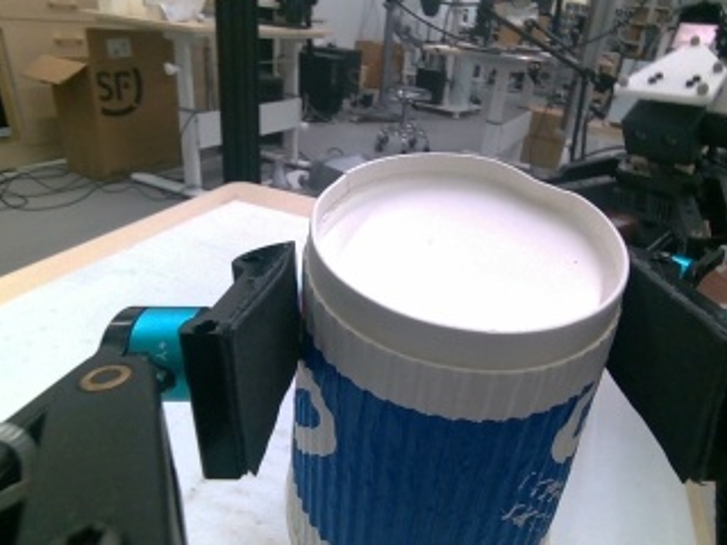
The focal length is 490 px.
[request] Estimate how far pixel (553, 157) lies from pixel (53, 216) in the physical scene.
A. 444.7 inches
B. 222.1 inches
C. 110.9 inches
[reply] C
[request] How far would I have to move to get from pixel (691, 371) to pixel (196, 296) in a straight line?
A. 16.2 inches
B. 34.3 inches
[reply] A
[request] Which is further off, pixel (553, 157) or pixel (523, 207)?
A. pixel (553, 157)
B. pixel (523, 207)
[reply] A
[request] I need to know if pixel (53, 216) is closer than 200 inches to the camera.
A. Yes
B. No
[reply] A
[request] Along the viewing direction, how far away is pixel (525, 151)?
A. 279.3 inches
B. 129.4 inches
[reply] B
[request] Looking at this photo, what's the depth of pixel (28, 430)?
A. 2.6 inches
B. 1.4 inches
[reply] A
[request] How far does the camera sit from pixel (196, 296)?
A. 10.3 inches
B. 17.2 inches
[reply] B
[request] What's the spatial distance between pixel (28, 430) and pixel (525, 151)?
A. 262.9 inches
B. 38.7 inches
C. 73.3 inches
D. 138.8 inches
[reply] D
